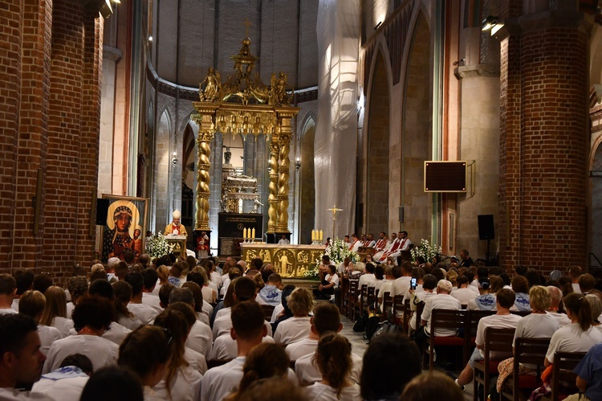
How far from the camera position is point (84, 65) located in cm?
1347

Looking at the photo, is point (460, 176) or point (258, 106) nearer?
point (460, 176)

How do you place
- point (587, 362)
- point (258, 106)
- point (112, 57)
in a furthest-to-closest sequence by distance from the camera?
point (258, 106) → point (112, 57) → point (587, 362)

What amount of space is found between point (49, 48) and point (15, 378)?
8.19 metres

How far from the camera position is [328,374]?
13.2ft

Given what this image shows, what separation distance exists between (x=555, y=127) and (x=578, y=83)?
1098 millimetres

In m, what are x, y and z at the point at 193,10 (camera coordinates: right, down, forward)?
(-5.53, -9.82, 37.09)

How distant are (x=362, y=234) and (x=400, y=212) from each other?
13.9ft

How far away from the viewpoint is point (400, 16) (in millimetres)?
25703

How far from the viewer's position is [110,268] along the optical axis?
1241cm

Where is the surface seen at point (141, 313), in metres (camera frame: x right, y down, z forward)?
(-1.53, 1.08, 6.88)

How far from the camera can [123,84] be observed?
20.0 meters

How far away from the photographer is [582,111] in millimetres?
15141

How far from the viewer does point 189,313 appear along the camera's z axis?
5156 mm

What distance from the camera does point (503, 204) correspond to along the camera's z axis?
1550 centimetres

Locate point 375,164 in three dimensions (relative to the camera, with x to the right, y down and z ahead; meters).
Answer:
(2.97, -1.45, 28.78)

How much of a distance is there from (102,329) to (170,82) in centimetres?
3184

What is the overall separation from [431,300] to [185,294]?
431 cm

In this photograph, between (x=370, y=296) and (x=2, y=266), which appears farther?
(x=370, y=296)

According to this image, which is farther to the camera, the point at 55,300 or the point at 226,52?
the point at 226,52

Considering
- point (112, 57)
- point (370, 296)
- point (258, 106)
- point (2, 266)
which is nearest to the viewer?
point (2, 266)

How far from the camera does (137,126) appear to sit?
21.9 m

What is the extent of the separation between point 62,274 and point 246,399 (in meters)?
11.3
